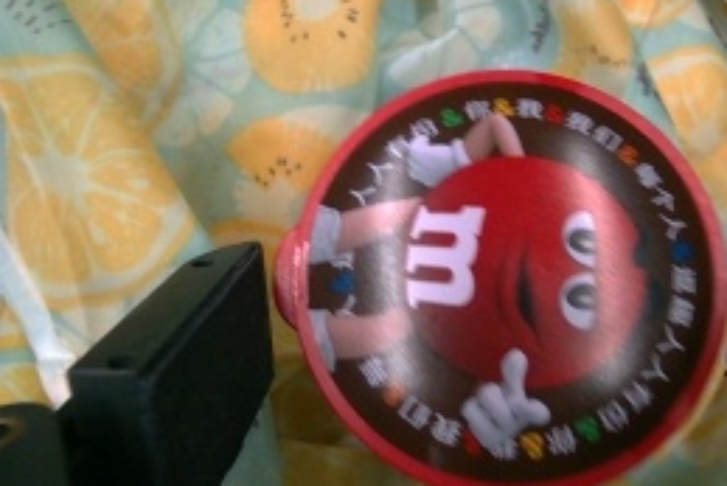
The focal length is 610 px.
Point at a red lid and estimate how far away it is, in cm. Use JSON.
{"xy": [503, 293], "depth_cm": 8.6}
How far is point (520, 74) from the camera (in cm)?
8.6
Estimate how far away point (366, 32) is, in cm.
14.9
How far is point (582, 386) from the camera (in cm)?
8.3
